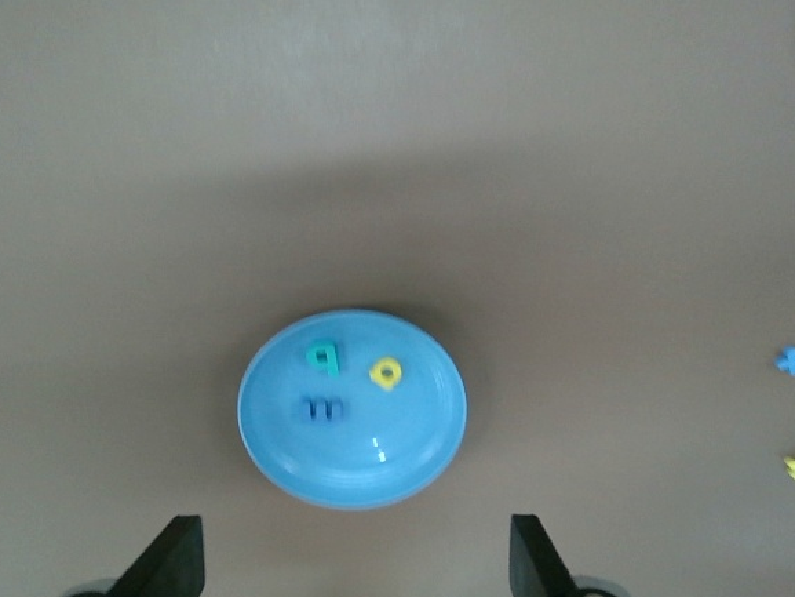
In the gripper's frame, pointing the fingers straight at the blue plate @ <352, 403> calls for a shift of 2.6 cm left and 3.5 cm down.
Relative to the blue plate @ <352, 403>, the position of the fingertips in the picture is lower.
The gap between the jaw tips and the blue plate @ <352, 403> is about 31.9 cm.
